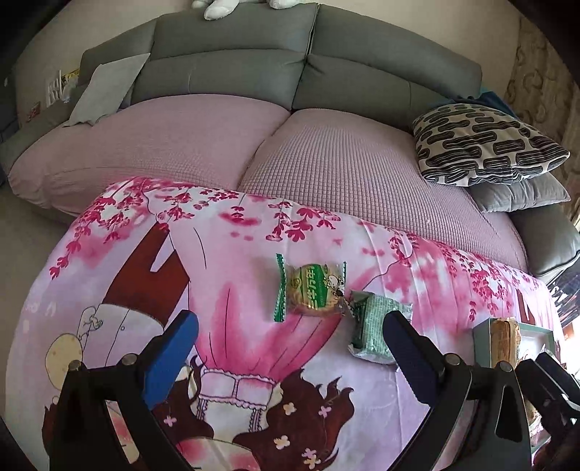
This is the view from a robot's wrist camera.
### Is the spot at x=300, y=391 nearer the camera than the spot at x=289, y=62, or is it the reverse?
spot at x=300, y=391

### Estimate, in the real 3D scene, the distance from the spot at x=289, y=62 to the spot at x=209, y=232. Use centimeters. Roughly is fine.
77

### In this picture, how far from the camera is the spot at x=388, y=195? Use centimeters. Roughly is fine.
35

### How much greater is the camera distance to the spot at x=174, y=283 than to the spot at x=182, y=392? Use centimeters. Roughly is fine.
5

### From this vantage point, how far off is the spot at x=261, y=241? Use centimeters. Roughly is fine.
25

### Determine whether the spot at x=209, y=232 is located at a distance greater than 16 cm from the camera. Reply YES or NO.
YES.

